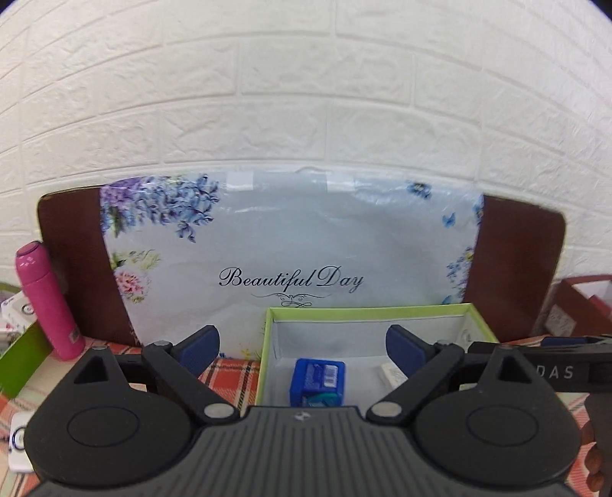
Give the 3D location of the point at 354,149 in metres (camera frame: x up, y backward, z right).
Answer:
(0.123, -0.302, 0.059)

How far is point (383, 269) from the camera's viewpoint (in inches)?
13.23

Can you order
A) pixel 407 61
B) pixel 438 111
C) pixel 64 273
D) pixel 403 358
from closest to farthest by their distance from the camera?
pixel 403 358 < pixel 407 61 < pixel 438 111 < pixel 64 273

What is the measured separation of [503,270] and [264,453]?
1.397ft

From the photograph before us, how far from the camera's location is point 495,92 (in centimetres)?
26.0

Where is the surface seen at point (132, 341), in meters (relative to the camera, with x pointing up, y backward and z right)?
(-0.134, -0.388, -0.275)

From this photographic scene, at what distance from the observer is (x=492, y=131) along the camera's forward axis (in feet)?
0.932

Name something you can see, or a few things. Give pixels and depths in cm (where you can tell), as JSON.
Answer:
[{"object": "blue box", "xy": [318, 381], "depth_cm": 28.6}, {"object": "green-rimmed open box", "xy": [367, 311], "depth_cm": 34.8}, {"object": "pink bottle", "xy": [48, 302]}]

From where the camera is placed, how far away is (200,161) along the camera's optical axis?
0.303 m

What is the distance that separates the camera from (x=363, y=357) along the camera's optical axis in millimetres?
380

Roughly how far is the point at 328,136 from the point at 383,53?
12.4cm

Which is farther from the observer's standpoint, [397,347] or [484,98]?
[484,98]

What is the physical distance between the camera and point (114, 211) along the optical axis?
300 millimetres

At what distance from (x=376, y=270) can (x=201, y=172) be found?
0.238 m

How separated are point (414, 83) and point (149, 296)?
0.430m

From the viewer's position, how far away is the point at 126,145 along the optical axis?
0.289 metres

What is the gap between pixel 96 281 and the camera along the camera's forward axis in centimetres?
34.1

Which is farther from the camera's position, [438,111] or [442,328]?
[442,328]
